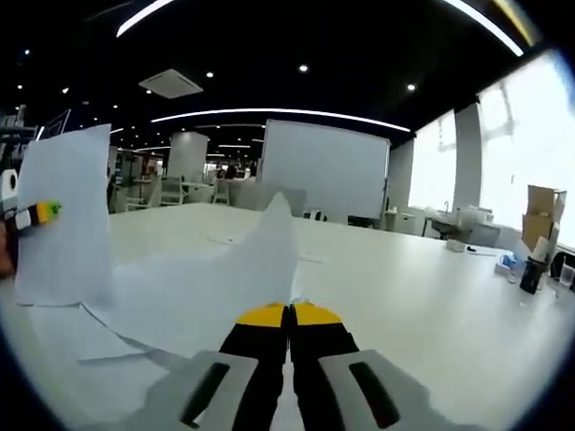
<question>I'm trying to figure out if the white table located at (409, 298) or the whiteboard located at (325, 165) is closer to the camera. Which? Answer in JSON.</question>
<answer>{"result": "white table"}</answer>
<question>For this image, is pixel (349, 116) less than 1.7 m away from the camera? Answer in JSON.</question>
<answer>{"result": false}</answer>
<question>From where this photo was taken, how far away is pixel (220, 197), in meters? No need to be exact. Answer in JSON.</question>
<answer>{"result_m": 3.6}</answer>
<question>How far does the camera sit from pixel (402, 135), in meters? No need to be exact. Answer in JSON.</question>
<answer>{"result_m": 4.2}</answer>
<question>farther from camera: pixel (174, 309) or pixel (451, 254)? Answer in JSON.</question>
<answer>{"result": "pixel (451, 254)"}</answer>
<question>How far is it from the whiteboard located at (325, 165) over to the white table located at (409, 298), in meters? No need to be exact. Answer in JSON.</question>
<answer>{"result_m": 1.1}</answer>
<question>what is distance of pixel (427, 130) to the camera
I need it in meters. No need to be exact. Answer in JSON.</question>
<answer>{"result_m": 3.1}</answer>
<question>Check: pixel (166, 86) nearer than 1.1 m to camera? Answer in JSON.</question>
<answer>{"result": false}</answer>
